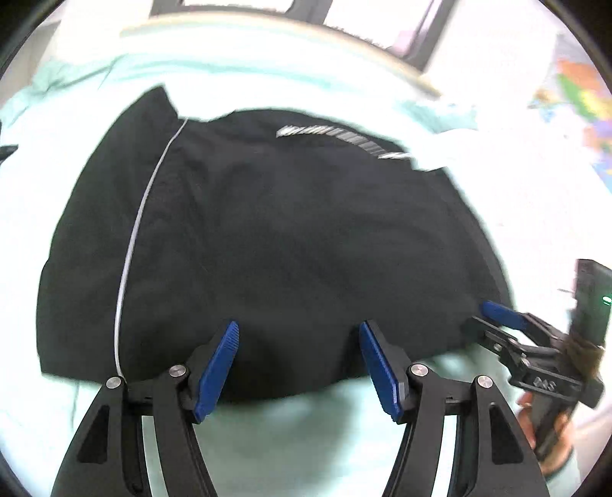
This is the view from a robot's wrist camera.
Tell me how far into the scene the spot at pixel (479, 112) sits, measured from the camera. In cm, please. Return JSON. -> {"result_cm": 71.6}
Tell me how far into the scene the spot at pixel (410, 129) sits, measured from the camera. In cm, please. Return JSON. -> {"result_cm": 74.8}
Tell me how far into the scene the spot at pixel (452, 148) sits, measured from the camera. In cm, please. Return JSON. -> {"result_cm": 69.3}
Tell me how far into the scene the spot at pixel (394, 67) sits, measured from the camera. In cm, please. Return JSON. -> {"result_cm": 73.2}
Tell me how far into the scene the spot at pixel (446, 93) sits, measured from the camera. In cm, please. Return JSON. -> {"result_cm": 80.8}
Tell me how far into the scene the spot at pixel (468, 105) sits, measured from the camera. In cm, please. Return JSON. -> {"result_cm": 72.7}
